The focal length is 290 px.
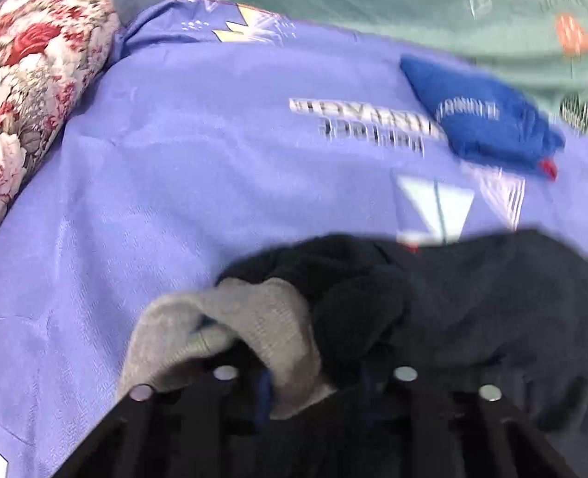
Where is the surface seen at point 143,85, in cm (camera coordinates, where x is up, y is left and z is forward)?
(18.1, 18.1, 26.8)

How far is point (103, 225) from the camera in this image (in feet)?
0.603

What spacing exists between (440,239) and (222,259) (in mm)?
169

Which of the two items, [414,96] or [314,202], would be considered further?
[414,96]

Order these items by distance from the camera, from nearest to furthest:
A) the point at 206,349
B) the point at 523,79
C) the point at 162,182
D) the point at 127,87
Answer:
1. the point at 206,349
2. the point at 162,182
3. the point at 127,87
4. the point at 523,79

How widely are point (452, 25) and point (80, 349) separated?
627 mm

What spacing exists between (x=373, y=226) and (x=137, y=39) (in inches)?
16.68

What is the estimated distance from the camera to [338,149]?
0.236 m

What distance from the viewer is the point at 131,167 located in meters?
0.215

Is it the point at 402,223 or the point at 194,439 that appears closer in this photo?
the point at 194,439

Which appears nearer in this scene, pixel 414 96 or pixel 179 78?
pixel 179 78

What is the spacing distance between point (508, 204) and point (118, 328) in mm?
371

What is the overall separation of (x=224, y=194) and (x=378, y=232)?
0.390 ft

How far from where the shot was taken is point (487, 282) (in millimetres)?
169

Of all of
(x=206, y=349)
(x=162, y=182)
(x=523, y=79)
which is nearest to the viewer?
(x=206, y=349)

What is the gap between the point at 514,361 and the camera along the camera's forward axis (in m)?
0.140

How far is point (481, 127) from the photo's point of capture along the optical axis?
24.6 centimetres

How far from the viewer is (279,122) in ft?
0.805

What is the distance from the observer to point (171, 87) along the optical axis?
0.264m

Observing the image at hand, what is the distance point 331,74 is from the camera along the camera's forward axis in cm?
30.2

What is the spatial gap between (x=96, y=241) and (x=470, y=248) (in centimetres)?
28.3

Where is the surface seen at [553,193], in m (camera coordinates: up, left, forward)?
(0.068, -0.359, 0.270)

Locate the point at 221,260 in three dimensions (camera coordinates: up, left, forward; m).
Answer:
(-0.014, 0.048, 0.181)
